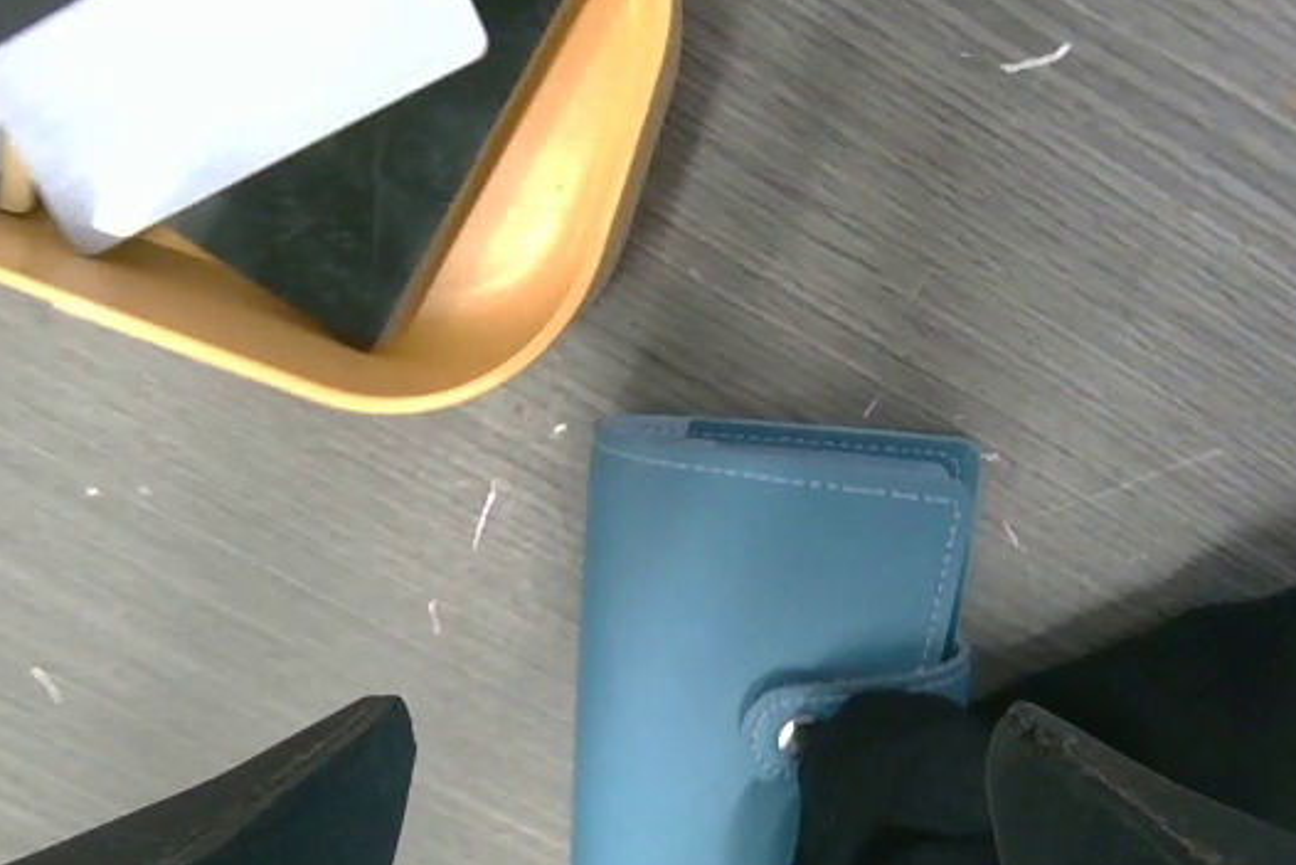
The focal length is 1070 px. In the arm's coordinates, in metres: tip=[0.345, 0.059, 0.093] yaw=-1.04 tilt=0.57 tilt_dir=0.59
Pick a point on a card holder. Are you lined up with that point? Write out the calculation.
Card holder: pixel (779, 531)
Going straight down, the gripper lands at: (705, 601)
Offset right in the image ≈ 0.013 m
Offset up in the image ≈ 0.014 m
Image right, in the arm's axes = (cos(yaw), sin(yaw)) = (cos(-1.04), sin(-1.04)) = (0.506, -0.862)
Image up, in the arm's axes = (-sin(yaw), cos(yaw)) = (0.862, 0.506)
Move = offset right × image right + offset up × image up = 0.013 × (0.506, -0.862) + 0.014 × (0.862, 0.506) = (0.019, -0.004) m
Target = tip + move = (0.345, 0.059) + (0.019, -0.004) = (0.364, 0.055) m
Distance to move = √(0.019² + (-0.004)²) = 0.019 m
Lined up (within 0.02 m)? 0.019 < 0.02, so yes
